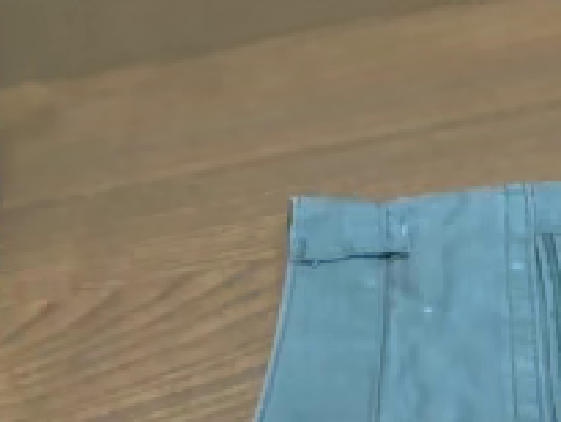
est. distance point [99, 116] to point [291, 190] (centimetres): 15.8
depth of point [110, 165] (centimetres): 49.9
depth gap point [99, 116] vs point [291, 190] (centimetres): 9.3
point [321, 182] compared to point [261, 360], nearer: point [261, 360]
